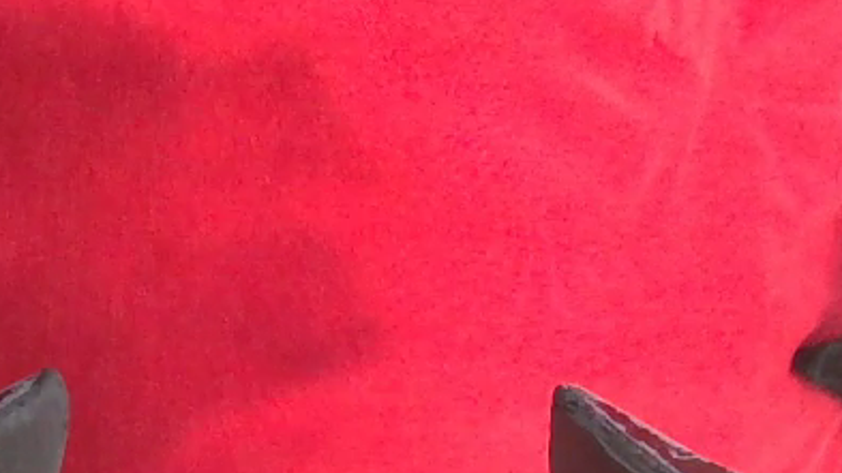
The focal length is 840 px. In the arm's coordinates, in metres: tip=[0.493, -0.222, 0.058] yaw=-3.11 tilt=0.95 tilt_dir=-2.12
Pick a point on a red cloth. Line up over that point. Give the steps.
Red cloth: at (320, 187)
Spot straight below the gripper: (198, 362)
Offset right in the picture ≈ 0.031 m
Offset up in the picture ≈ 0.038 m
Picture right, in the arm's axes = (cos(yaw), sin(yaw)) = (cos(-3.11), sin(-3.11)) = (-1.000, -0.032)
Picture up, in the arm's axes = (-sin(yaw), cos(yaw)) = (0.032, -1.000)
Move = offset right × picture right + offset up × picture up = 0.031 × (-1.000, -0.032) + 0.038 × (0.032, -1.000) = (-0.030, -0.039) m
Goal = tip + move = (0.493, -0.222) + (-0.030, -0.039) = (0.463, -0.261) m
Distance to move = √((-0.030)² + (-0.039)²) = 0.049 m
Already lined up (within 0.02 m)? 0.049 ≥ 0.02, so no
